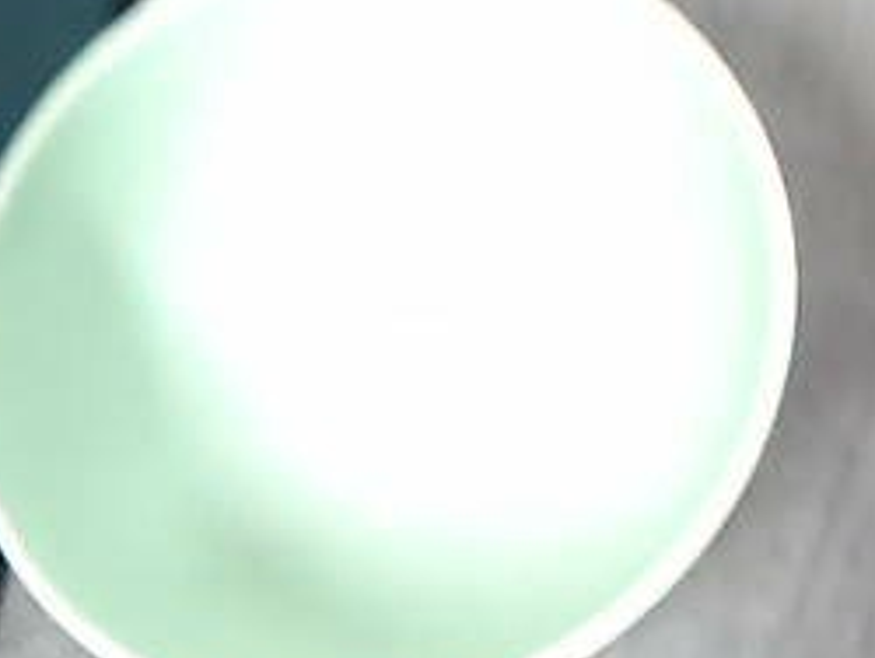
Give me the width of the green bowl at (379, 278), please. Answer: 139 mm
